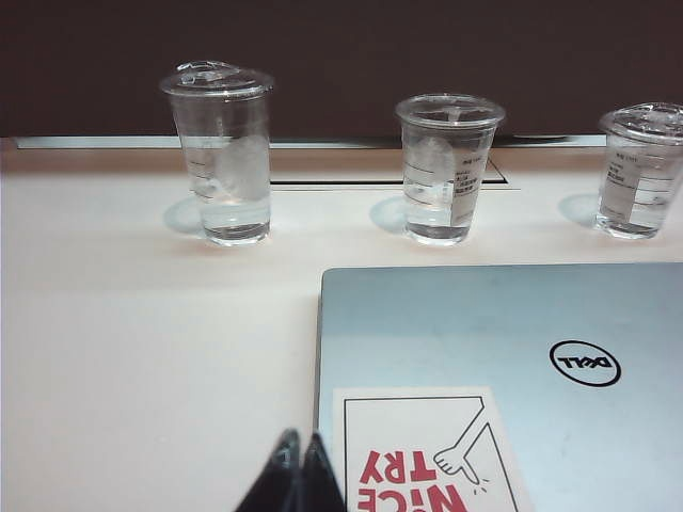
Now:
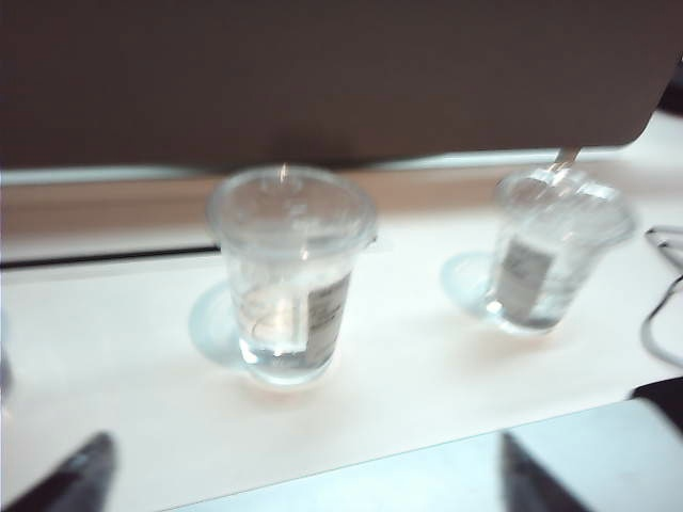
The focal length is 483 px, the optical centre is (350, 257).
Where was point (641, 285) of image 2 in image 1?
out of view
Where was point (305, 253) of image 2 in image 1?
[456, 122]
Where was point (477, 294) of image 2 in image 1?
[588, 216]
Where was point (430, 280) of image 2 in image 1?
[550, 206]
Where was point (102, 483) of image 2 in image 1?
on the gripper
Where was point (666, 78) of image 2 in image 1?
out of view
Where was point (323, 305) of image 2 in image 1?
[465, 172]
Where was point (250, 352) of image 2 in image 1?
[412, 218]
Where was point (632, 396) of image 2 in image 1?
out of view
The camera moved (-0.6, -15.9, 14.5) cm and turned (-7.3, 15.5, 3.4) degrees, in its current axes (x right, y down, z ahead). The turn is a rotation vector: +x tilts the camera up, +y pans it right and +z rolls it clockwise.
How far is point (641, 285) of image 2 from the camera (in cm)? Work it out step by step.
Match in image 1: out of view, so can't triangulate
Depth by eye ≈ 45.7 cm
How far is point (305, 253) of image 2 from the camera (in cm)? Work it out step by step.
Match in image 1: (456, 122)
Lens distortion: small
Corrected for the turn = (456, 122) rotated by (7.3, -15.5, -3.4) degrees = (315, 54)
Shift in y = 54 - 253 = -199 px
Pixels from centre = 54 - 257 = -203 px
Depth = (focal length · move down - pixels from centre · move ahead) / shift = (483 · (-15.9) - (-203) · 14.5) / (-199) = (-7679.7 - (-2943.5)) / (-199) = -4736.2 / (-199) = 23.8 cm
